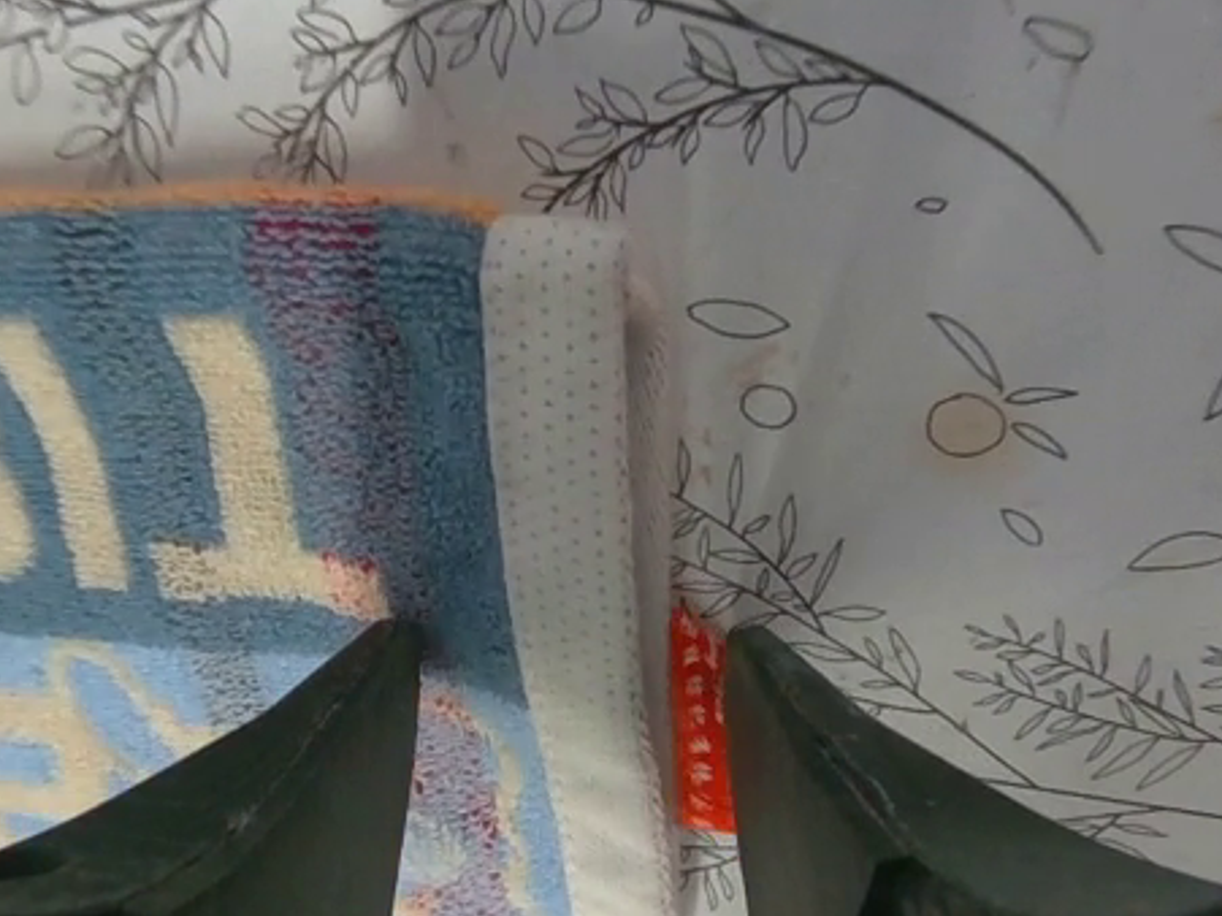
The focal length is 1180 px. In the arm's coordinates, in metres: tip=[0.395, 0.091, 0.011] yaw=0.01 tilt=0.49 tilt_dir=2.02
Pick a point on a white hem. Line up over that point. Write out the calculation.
White hem: at (575, 597)
Where the gripper would land: (567, 638)
Error right in the image ≈ 0.002 m
Error up in the image ≈ 0.009 m
Image right, in the arm's axes = (cos(yaw), sin(yaw)) = (cos(0.01), sin(0.01)) = (1.000, 0.010)
Image up, in the arm's axes = (-sin(yaw), cos(yaw)) = (-0.010, 1.000)
Move = error right × image right + error up × image up = 0.002 × (1.000, 0.010) + 0.009 × (-0.010, 1.000) = (0.002, 0.009) m
New position = tip + move = (0.395, 0.091) + (0.002, 0.009) = (0.397, 0.100) m
Length of the move = √(0.002² + 0.009²) = 0.009 m
Lined up already (within 0.02 m)? 0.009 < 0.02, so yes
